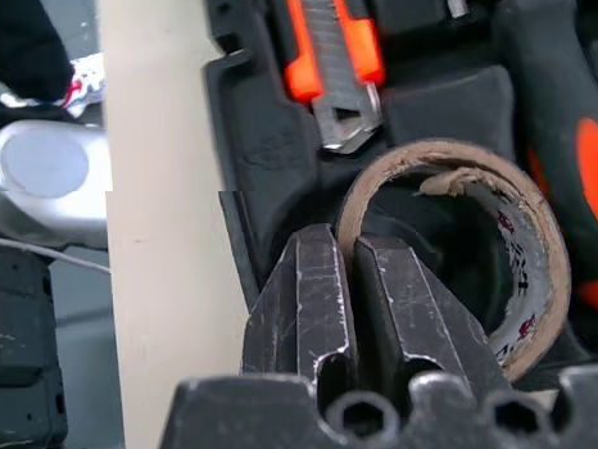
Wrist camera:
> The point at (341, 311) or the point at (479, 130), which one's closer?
the point at (341, 311)
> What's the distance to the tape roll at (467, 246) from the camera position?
11.8 centimeters
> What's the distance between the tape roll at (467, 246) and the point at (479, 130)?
3.4 centimeters
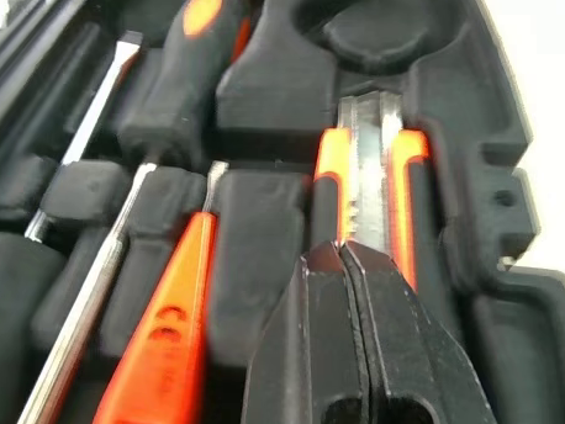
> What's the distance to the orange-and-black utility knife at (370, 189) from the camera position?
13.0 centimeters
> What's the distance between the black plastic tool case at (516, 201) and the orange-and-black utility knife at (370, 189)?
3.6 centimeters
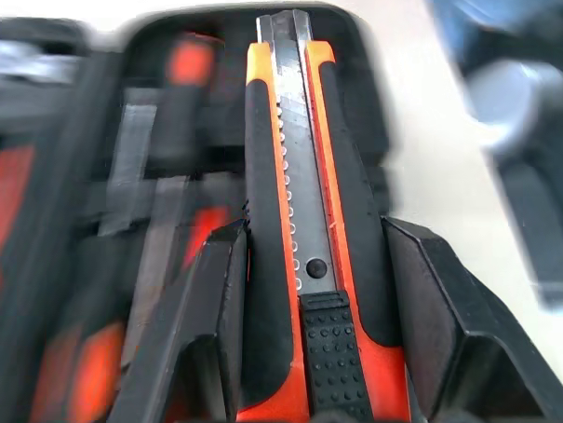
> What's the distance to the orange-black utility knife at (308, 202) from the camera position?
9.6 centimeters
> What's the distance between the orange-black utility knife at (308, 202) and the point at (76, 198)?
11.8 centimeters
